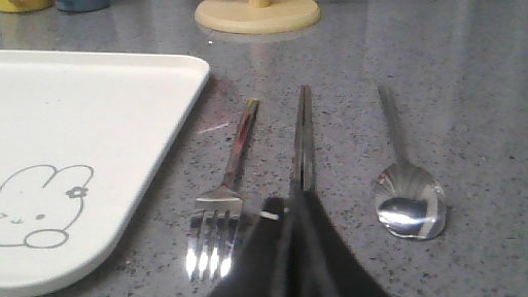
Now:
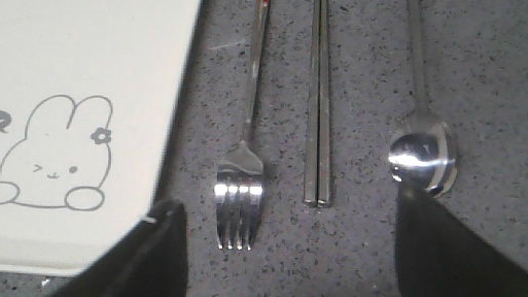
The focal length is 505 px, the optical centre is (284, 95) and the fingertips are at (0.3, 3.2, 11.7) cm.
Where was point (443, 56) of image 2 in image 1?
[421, 141]
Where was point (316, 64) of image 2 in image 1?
[300, 142]
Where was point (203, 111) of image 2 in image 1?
[185, 177]
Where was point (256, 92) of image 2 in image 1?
[240, 162]
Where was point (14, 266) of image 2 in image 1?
out of view
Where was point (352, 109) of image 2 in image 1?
[336, 175]
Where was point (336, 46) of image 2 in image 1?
[318, 135]
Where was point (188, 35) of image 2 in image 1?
[178, 119]
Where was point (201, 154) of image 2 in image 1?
[178, 207]
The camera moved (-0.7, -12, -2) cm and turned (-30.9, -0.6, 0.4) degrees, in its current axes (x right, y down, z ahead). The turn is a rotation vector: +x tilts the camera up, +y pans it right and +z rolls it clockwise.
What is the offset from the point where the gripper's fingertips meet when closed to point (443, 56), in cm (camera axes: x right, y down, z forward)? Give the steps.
In image 1: (421, 141)
Lens distortion: small
With the camera's turn undone = (421, 141) rotated by (30.9, 0.6, -0.4) degrees = (441, -149)
Parallax in y = -149 − 56 = -205 px
Pixels from centre = -149 − 95 = -244 px
Depth = (focal length × move down − pixels from centre × move ahead) ÷ parallax = (505 × (-12) − (-244) × (-2)) ÷ (-205) = (-6060 − 488) ÷ (-205) = -6548 ÷ (-205) = 31.9 cm
Right of the camera = (x − centre x) × depth ÷ focal length = (443 − 284) × 31.9 ÷ 505 = 10.0 cm
Down from the camera = (y − centre y) × depth ÷ focal length = (56 − 95) × 31.9 ÷ 505 = -2.5 cm
Offset = (right, down, depth) − fingertips = (10.0, -2.5, 31.9) − (0.3, 3.2, 11.7) = (9.7, -5.7, 20.2) cm
Between the fingers? no
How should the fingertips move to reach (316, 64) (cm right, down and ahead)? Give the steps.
In image 1: (300, 142)
Lens distortion: small
With the camera's turn undone = (300, 142) rotated by (30.9, 0.6, -0.4) degrees = (307, -147)
Parallax in y = -147 − 64 = -211 px
Pixels from centre = -147 − 95 = -242 px
Depth = (focal length × move down − pixels from centre × move ahead) ÷ parallax = (505 × (-12) − (-242) × (-2)) ÷ (-211) = (-6060 − 484) ÷ (-211) = -6544 ÷ (-211) = 31.0 cm
Right of the camera = (x − centre x) × depth ÷ focal length = (316 − 284) × 31.0 ÷ 505 = 2.0 cm
Down from the camera = (y − centre y) × depth ÷ focal length = (64 − 95) × 31.0 ÷ 505 = -1.9 cm
Offset = (right, down, depth) − fingertips = (2.0, -1.9, 31.0) − (0.3, 3.2, 11.7) = (1.7, -5.1, 19.3) cm
Between the fingers? no
